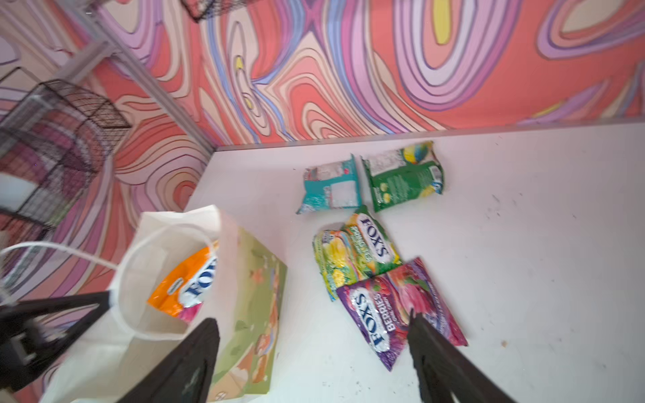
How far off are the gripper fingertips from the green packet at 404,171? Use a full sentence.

The distance separating the green packet at 404,171 from the fingertips is 439 millimetres.

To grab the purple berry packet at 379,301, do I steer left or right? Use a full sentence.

With respect to the fingers, the purple berry packet at 379,301 is located on the right.

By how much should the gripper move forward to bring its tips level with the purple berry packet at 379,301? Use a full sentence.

To be level with the purple berry packet at 379,301, the gripper must still advance 198 millimetres.

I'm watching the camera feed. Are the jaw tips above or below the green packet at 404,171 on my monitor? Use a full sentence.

In the photo, the jaw tips are below the green packet at 404,171.

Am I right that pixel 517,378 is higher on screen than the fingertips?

No.

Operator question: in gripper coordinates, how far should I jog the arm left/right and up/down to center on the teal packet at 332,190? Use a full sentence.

To line the gripper up with the teal packet at 332,190 in its own frame, it should move 44 millimetres right and 122 millimetres down.

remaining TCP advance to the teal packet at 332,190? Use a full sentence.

Only counting the approach direction, the teal packet at 332,190 is forward of the fingertip plane by 407 millimetres.

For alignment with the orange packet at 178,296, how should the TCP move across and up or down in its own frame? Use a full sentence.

The sideways and vertical offset from the gripper's axis to the orange packet at 178,296 is 178 millimetres left and 150 millimetres down.

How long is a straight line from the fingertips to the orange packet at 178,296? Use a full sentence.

The orange packet at 178,296 lies roughly 278 millimetres from the fingertips.

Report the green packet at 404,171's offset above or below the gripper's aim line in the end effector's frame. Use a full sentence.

In the gripper frame, the vertical correction needed to align with the green packet at 404,171 is 71 millimetres down.

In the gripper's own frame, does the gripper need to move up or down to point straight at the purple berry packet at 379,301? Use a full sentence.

To aim directly at the purple berry packet at 379,301, the end effector must shift, in its own frame, down.

